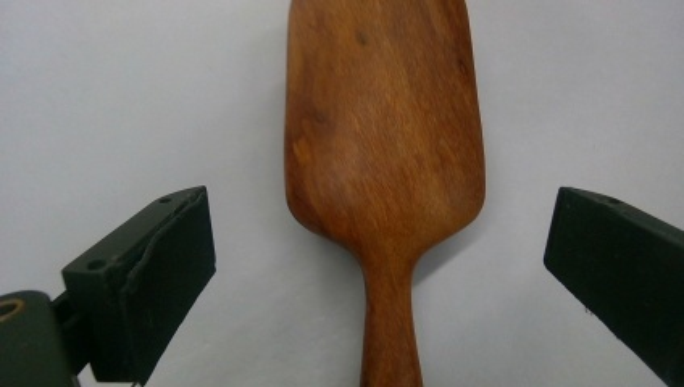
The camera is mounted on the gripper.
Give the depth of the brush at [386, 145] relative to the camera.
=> 5.5 inches
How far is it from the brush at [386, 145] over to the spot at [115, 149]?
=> 6.0 inches
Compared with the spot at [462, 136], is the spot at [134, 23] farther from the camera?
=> yep
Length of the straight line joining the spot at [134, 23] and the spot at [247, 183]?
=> 5.6 inches
